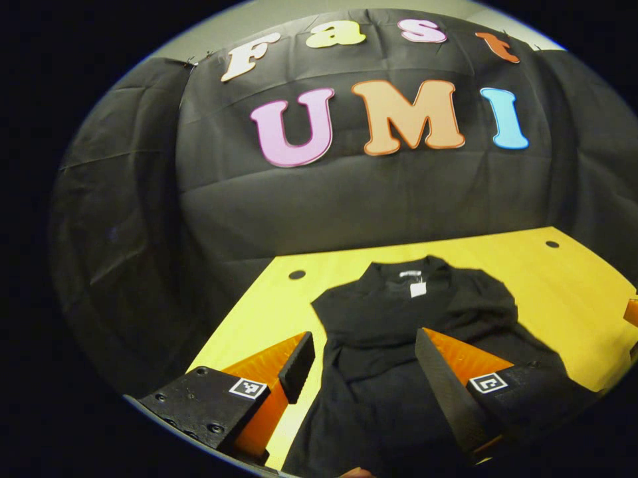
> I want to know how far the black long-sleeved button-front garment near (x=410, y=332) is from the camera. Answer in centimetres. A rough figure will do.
Approximately 25 centimetres
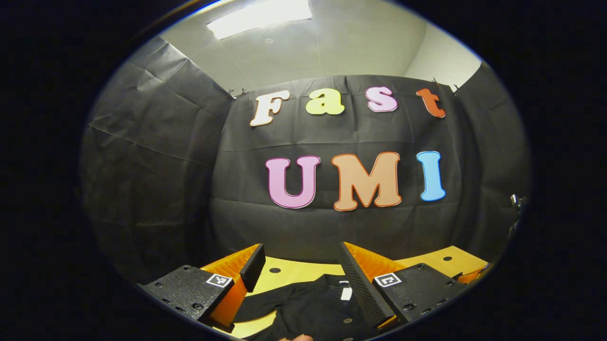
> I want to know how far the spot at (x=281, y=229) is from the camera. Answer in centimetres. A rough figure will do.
Approximately 69 centimetres
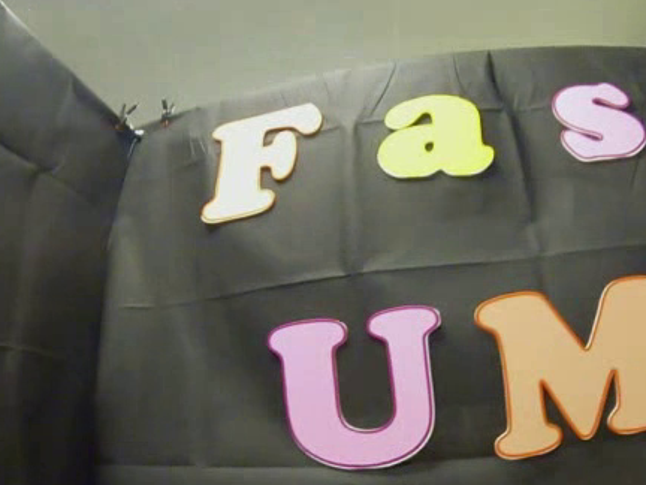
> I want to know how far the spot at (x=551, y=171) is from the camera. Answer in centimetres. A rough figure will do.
Approximately 79 centimetres
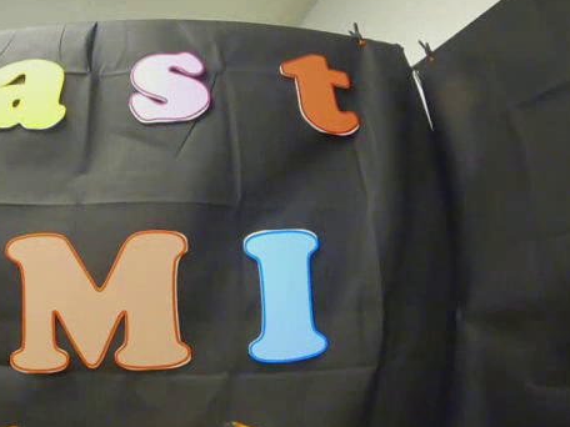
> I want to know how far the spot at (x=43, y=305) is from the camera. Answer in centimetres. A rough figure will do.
Approximately 66 centimetres
